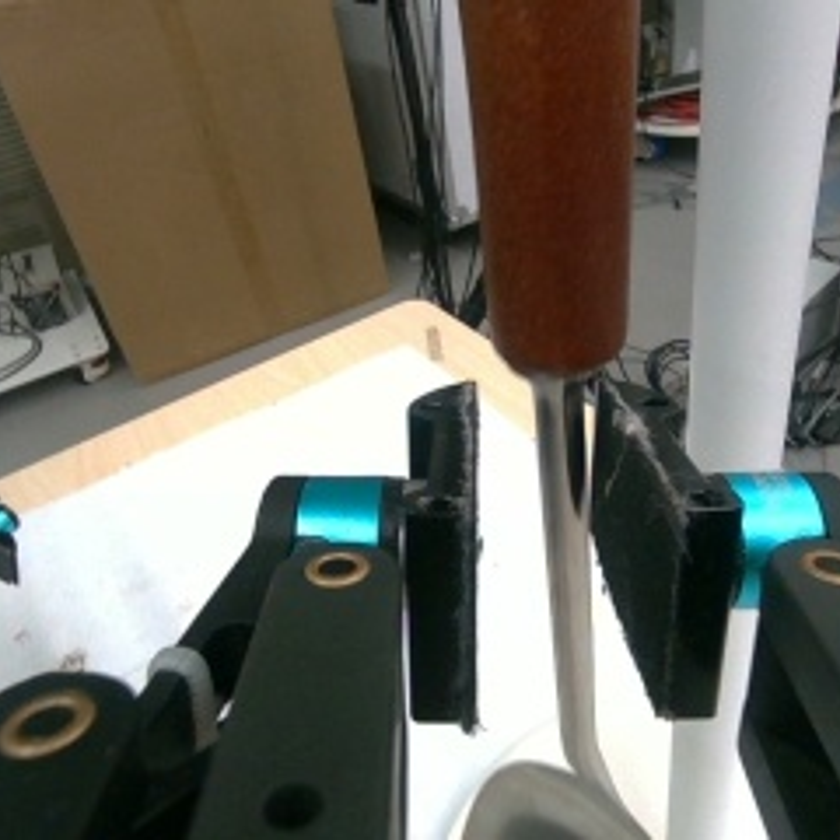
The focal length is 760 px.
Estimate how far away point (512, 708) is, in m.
0.395
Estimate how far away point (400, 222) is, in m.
2.537
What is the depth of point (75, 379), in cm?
201.4
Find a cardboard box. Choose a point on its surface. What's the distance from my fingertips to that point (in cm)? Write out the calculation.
Where the fingertips would meet: pixel (519, 462), depth ≈ 11.2 cm
Cardboard box: pixel (176, 96), depth ≈ 168.2 cm
Forward = object depth − fingertip depth = 168.2 − 11.2 = 157.0 cm
Right of the fingertips ≈ -63.6 cm
Down from the fingertips ≈ -72.1 cm
Total distance = √(forward² + right² + down²) = √(157.0² + (-63.6)² + (-72.1)²) = 184.1 cm
